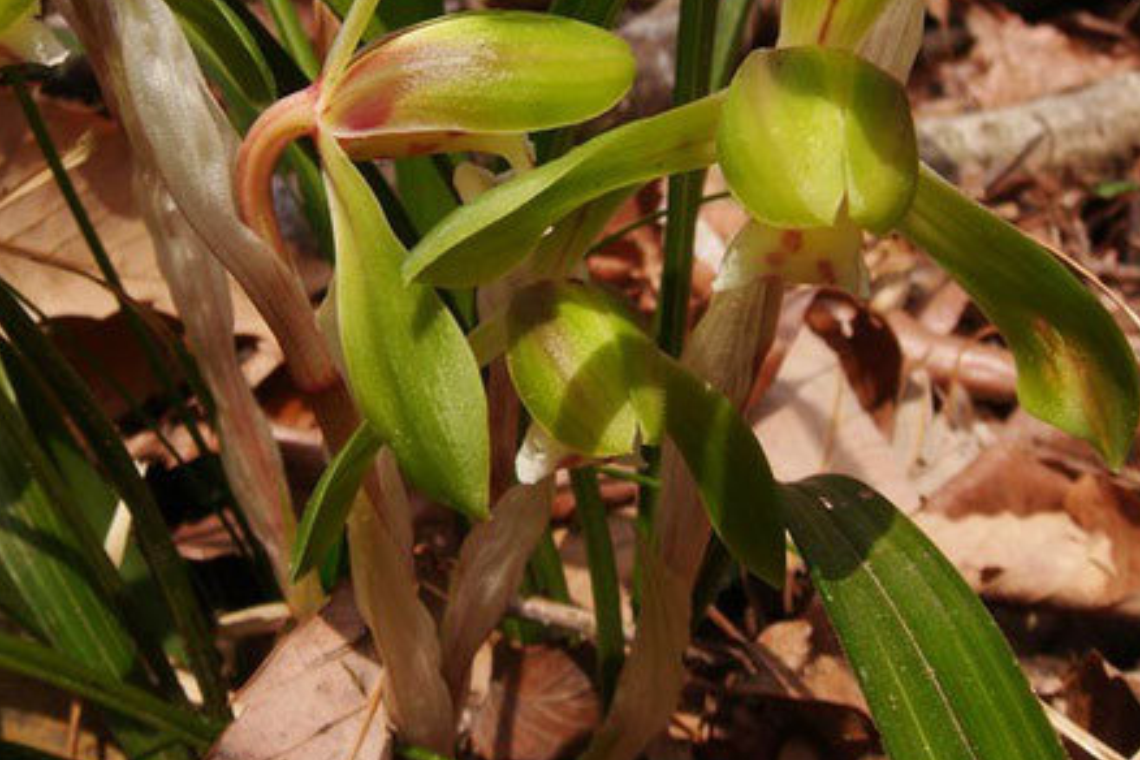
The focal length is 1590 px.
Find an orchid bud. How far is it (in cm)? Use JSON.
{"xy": [475, 84], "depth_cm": 13.0}
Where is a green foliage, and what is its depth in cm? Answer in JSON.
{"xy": [404, 352], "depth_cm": 12.7}
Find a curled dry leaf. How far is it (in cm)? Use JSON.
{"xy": [1094, 550], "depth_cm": 22.5}
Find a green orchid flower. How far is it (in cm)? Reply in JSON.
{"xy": [873, 167], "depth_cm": 11.9}
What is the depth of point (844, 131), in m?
0.121
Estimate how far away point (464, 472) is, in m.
0.125
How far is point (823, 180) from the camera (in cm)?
11.8
